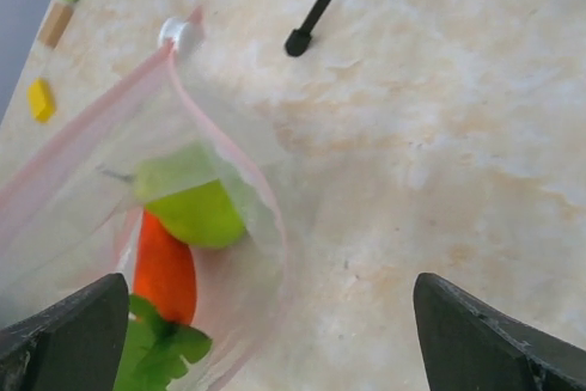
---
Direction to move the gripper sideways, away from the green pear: right.
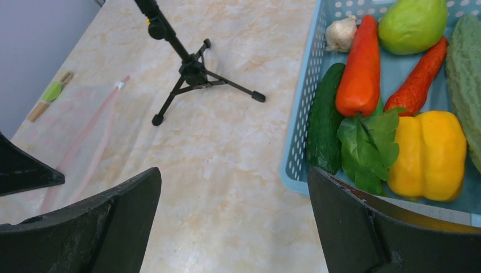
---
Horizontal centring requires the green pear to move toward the left.
